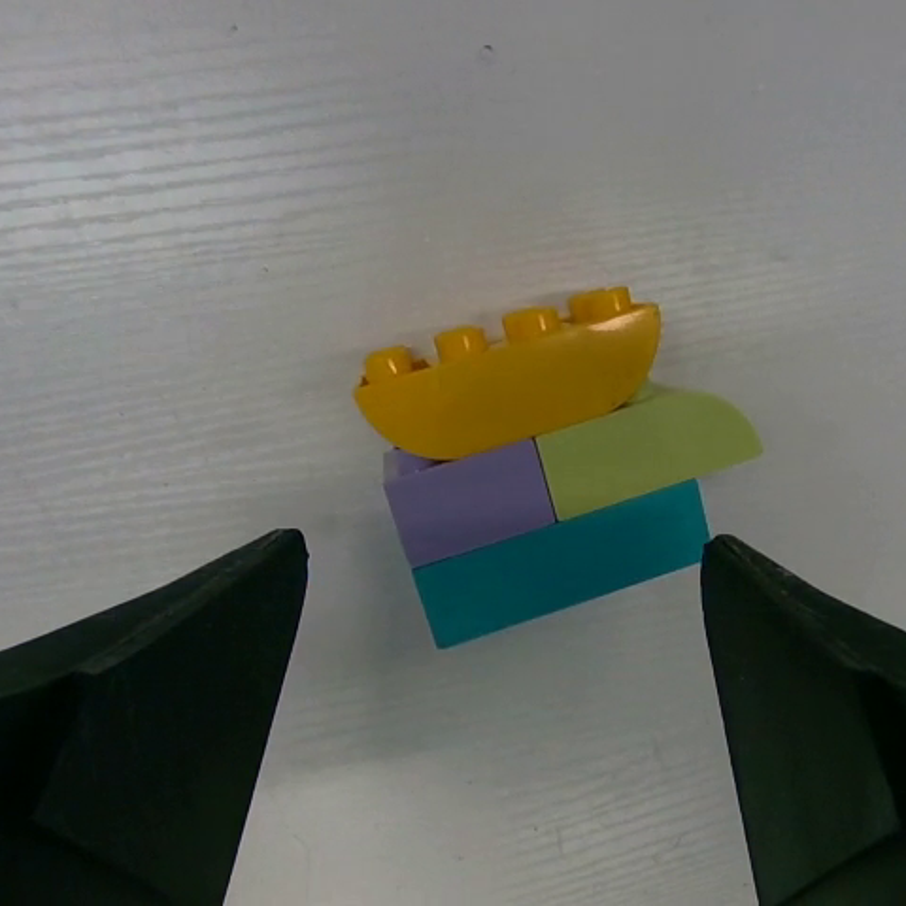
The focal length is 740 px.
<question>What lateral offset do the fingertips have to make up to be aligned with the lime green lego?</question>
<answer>Right: 35 mm</answer>
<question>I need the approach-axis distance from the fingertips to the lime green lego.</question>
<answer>About 19 mm</answer>
